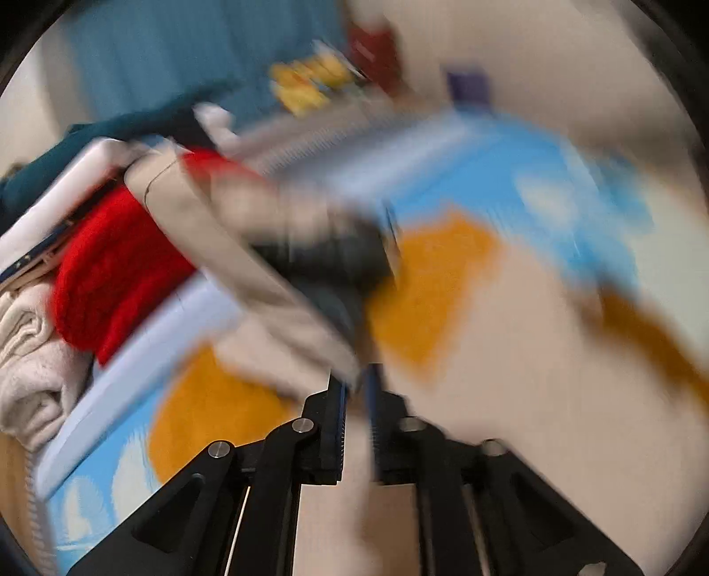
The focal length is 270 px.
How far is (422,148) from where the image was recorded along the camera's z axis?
25.33 inches

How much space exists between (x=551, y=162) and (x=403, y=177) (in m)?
0.421

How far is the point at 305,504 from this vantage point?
0.193 m

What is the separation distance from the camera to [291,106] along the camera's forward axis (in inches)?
33.49

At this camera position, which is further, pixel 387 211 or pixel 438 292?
pixel 387 211

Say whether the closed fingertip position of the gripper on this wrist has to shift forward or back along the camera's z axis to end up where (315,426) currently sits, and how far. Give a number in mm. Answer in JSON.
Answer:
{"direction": "back", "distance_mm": 51}

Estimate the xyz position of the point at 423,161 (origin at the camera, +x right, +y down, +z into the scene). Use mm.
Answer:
(176, -352, 603)

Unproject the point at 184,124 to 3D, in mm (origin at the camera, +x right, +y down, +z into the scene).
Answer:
(-435, -459, 494)

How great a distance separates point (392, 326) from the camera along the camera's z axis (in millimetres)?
297

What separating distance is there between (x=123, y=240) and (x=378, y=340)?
0.492 meters

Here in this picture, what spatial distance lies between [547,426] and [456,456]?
201mm

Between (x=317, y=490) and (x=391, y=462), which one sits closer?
(x=391, y=462)

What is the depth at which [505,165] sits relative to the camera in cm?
52.6

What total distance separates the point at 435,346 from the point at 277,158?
0.983m

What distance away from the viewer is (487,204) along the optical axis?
434mm

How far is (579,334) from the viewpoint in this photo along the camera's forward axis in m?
0.227

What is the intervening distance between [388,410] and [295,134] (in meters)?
1.117

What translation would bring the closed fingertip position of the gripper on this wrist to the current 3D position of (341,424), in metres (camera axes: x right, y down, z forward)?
(-0.003, 0.006, -0.045)

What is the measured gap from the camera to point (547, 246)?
334 mm

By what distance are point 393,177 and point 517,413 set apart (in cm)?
52.8

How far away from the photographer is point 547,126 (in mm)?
771

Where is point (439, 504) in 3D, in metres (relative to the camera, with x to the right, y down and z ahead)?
(0.020, 0.046, 0.048)

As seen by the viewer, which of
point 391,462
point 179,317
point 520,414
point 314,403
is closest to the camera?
point 391,462

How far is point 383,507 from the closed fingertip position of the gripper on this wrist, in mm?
149

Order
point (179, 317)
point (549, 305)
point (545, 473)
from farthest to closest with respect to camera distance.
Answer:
point (179, 317)
point (549, 305)
point (545, 473)

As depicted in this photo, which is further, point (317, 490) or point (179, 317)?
point (179, 317)

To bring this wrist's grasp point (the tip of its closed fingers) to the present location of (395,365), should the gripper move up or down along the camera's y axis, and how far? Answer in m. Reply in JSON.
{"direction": "down", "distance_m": 0.029}
